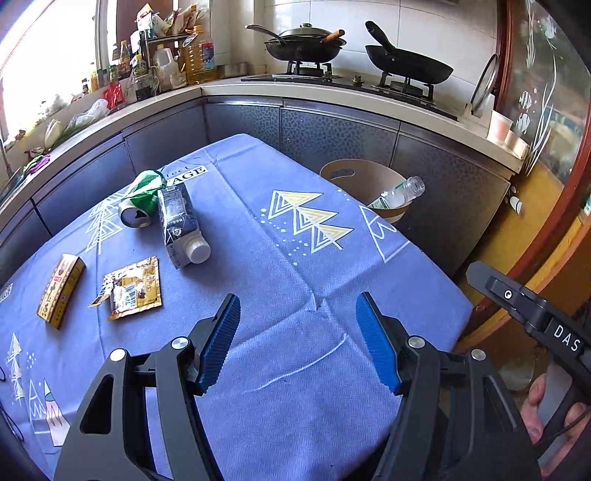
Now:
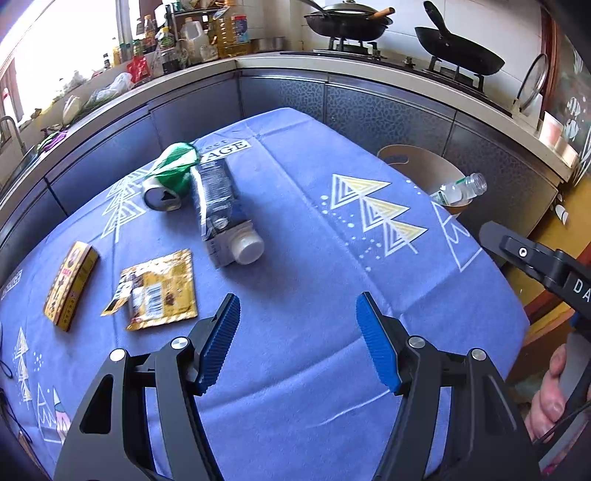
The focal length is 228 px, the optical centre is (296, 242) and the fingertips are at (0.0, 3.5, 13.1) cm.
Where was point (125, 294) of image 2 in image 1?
[107, 293]
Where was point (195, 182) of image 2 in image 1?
[160, 203]
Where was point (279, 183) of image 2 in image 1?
[227, 202]
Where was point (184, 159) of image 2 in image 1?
[152, 184]
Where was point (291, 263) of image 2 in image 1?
[233, 263]
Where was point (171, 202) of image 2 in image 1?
[143, 220]
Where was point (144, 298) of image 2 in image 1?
[122, 295]
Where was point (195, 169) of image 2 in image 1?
[160, 192]
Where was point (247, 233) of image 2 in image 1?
[197, 239]
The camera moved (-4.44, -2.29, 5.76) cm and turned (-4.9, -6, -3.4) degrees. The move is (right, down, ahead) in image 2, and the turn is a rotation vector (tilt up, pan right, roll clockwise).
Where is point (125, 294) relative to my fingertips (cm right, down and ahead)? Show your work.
In image 1: (107, 293)
Lens distortion: large, but it mostly cancels out here
With the camera's turn undone = (107, 293) rotated by (4.9, 6, 3.4) degrees = (144, 260)
Parallax in y = 260 - 294 = -34 px
Pixels from centre = 260 - 242 = 18 px
Depth = (focal length * move down - pixels from centre * move ahead) / parallax = (228 * (-2.29) - 18 * 5.76) / (-34) = (-522.12 - 103.68) / (-34) = -625.8 / (-34) = 18.4 cm
Right of the camera ≈ -17.8 cm
Down from the camera ≈ 5.4 cm
Offset = (right, down, depth) - fingertips = (-17.8, 5.4, 18.4) - (0.0, 3.5, 13.1) = (-17.8, 1.9, 5.3) cm
If I closed now, would that point be between the fingertips? no
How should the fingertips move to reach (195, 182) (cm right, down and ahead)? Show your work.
In image 1: (160, 203)
Lens distortion: too large to triangulate
Estimated depth ≈ 22.9 cm
Right of the camera ≈ -11.3 cm
Down from the camera ≈ -6.6 cm
Offset = (right, down, depth) - fingertips = (-11.3, -6.6, 22.9) - (0.0, 3.5, 13.1) = (-11.3, -10.1, 9.8) cm
If I closed now, would that point be between the fingertips? no
